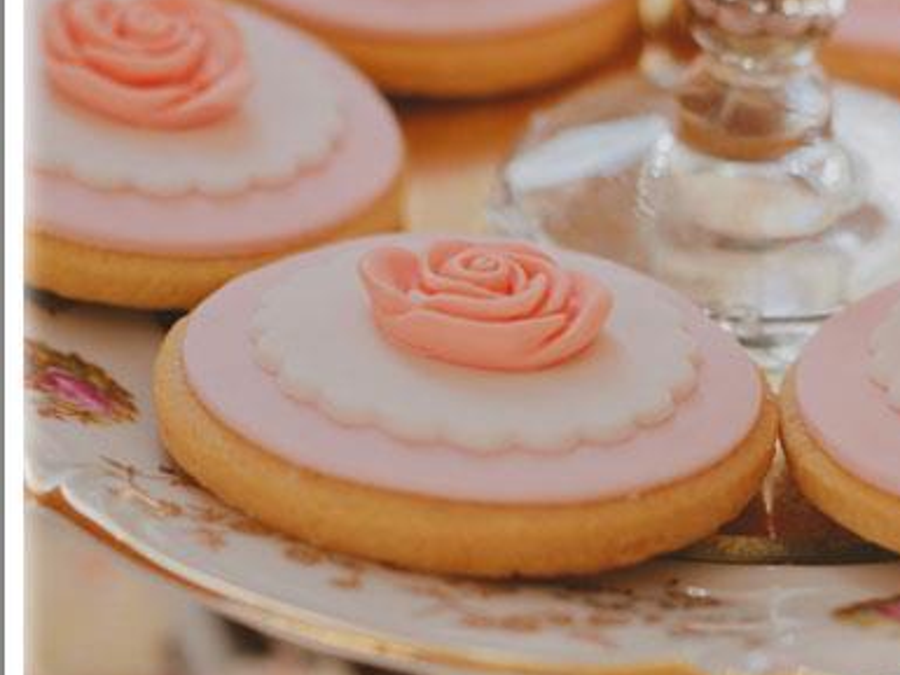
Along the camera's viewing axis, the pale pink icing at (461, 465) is 39.7 cm out.
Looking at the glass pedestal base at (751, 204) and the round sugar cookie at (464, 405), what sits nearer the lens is the round sugar cookie.
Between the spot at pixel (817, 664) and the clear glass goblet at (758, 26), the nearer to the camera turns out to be the spot at pixel (817, 664).
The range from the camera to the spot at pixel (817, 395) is 41.7 cm.
